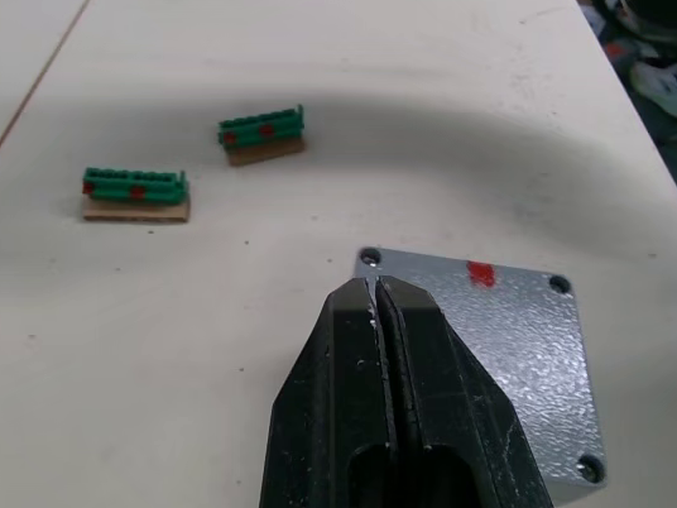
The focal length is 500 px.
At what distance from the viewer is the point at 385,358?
7.2 centimetres

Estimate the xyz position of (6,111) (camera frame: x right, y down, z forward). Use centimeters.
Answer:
(-19.5, -8.3, 28.1)

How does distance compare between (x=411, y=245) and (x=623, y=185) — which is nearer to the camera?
(x=411, y=245)

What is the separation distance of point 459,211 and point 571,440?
5.66 inches

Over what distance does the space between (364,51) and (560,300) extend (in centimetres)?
24.9

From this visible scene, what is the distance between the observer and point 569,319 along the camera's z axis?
0.547 ft

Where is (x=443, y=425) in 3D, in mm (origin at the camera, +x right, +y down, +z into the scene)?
(13, 21, 61)

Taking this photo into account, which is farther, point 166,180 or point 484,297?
point 166,180

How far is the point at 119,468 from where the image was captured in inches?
6.77

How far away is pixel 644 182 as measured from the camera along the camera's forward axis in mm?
296

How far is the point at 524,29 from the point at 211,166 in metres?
0.285

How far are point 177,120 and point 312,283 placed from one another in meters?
0.138

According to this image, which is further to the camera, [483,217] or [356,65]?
[356,65]

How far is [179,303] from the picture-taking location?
0.215 m

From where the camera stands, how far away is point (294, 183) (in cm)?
26.6

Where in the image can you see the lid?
(490, 356)

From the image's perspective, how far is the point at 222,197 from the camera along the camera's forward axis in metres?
0.255

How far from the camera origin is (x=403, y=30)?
377 mm
